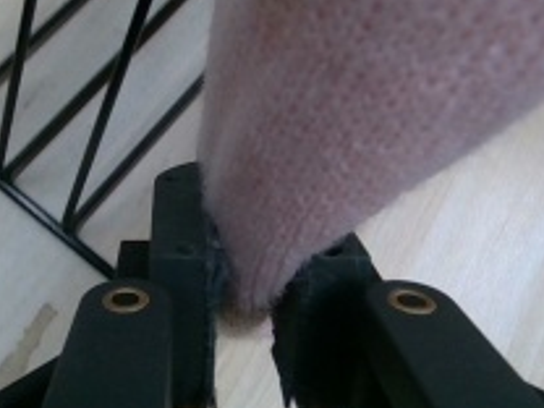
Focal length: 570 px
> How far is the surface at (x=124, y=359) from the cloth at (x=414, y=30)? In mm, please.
About 46 mm
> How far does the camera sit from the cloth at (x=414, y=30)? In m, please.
About 0.06 m
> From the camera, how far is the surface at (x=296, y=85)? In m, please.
About 0.07 m
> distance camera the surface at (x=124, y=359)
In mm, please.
About 61 mm
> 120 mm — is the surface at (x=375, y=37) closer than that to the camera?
Yes
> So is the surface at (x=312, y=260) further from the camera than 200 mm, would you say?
No
